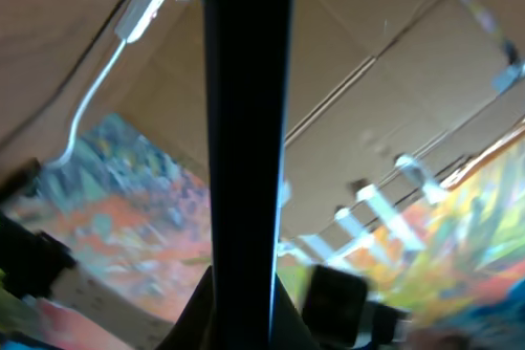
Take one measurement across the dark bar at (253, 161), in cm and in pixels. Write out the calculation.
Actual span ≈ 1.1 cm
Edge pixels: (210, 161), (282, 161)
Span in pixels = 282 - 210 = 72 px
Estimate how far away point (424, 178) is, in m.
1.02
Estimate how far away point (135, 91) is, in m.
0.93
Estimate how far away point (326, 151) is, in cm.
99.8
